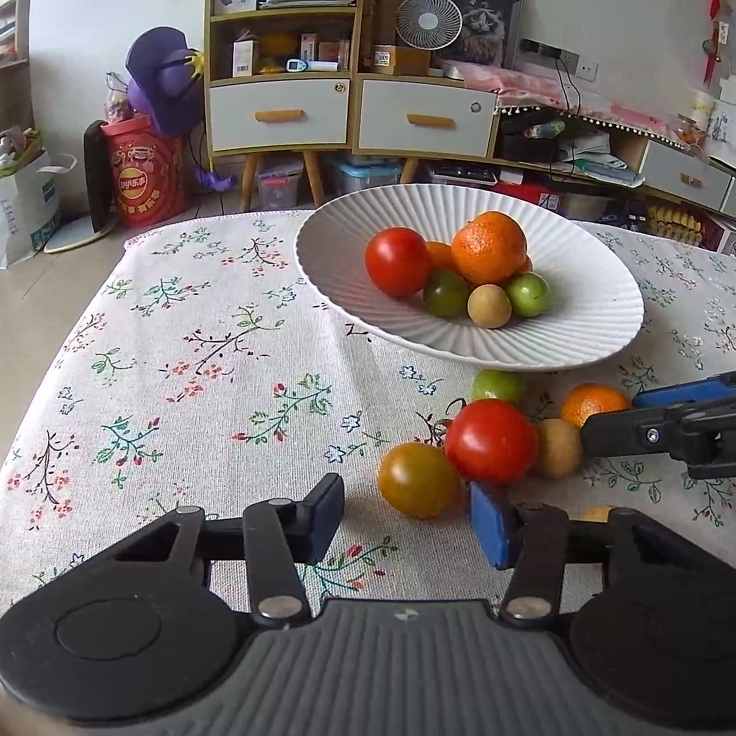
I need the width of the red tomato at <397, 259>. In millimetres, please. 33 millimetres
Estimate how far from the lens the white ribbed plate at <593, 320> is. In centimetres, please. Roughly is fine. 22 centimetres
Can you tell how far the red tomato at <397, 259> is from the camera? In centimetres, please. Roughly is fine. 21 centimetres
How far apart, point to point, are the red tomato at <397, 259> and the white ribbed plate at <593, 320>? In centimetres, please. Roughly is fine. 11 centimetres
